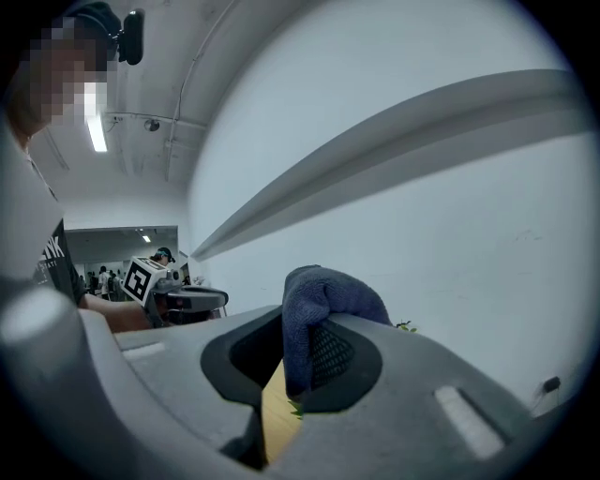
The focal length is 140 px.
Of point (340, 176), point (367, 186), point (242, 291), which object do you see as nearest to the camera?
point (367, 186)

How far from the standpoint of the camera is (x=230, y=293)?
1.416 meters

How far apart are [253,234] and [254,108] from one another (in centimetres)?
81.7

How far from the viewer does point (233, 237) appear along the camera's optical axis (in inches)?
47.66

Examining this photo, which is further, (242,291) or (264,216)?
(242,291)

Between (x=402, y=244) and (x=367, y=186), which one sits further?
(x=367, y=186)

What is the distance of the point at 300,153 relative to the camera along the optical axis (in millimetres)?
438

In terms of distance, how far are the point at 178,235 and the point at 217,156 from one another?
7.379 ft

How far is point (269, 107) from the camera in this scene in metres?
0.549

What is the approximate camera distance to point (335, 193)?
0.541m

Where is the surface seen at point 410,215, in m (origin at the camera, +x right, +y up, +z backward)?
(0.352, 0.067, -0.367)

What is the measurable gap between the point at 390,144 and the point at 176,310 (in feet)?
2.338

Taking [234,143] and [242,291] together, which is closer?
[234,143]

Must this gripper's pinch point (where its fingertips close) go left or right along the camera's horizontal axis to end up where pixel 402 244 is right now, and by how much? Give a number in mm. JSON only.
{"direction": "right", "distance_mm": 343}

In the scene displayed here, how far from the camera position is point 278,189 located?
631 mm

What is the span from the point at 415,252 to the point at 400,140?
37.2 cm

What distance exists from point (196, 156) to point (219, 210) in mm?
1749

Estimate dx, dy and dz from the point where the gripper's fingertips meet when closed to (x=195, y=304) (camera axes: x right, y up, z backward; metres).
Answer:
(-0.164, -0.061, -0.089)

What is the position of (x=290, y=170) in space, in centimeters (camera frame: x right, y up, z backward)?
(-2.4, 24.3, -48.6)

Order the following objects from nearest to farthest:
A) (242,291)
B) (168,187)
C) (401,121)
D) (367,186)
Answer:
(401,121) → (367,186) → (242,291) → (168,187)

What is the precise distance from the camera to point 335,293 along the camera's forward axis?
0.078 meters

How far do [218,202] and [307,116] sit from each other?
34.08 inches

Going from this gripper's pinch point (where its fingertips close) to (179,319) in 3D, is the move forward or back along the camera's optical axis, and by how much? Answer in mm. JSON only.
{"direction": "forward", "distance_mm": 82}

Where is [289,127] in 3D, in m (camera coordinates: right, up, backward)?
(-0.029, 0.421, -0.467)

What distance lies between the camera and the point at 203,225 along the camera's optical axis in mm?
1345

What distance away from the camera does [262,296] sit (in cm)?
96.1

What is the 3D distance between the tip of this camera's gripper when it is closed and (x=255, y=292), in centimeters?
102.9
